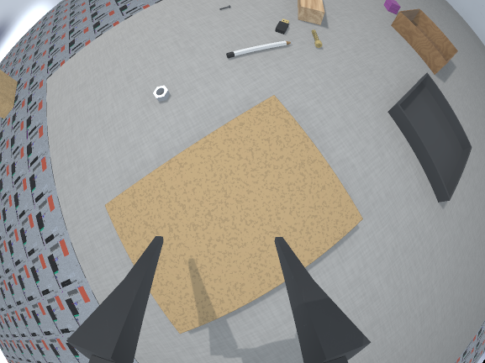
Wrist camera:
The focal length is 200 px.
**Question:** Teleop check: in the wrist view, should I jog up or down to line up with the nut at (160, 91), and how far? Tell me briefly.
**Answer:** You need 4.6 inches up.

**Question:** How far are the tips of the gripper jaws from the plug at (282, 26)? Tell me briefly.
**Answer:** approx 13.0 inches

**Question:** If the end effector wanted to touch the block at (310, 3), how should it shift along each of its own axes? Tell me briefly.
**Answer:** 6.3 inches to the right, 11.3 inches up and 8.2 inches forward to reach the block at (310, 3).

